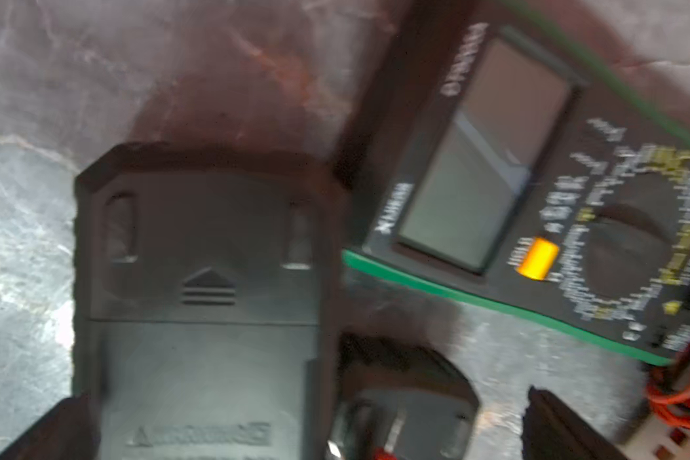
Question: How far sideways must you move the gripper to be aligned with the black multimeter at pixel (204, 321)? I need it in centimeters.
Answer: 2.4 cm to the left or so.

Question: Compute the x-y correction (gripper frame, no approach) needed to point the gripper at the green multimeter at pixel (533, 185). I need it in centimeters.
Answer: Move the gripper 7.1 cm to the right and 2.0 cm up.

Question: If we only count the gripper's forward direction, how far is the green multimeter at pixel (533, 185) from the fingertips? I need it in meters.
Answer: Still 0.058 m.

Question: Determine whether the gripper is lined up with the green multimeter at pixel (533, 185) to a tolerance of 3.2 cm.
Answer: no

